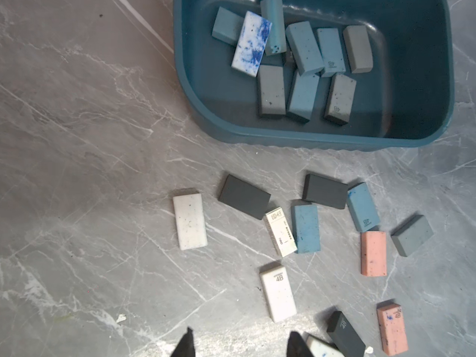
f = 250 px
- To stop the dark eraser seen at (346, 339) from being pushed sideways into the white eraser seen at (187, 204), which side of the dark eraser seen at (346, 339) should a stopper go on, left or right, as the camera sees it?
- Left.
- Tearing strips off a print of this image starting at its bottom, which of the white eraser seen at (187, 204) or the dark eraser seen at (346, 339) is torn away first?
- The dark eraser.
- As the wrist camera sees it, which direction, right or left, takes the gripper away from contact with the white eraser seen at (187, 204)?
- Right.
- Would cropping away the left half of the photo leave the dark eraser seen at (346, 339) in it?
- Yes.
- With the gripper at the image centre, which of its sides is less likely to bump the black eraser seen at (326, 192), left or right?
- Left.
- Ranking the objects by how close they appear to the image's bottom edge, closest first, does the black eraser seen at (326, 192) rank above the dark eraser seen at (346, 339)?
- No.
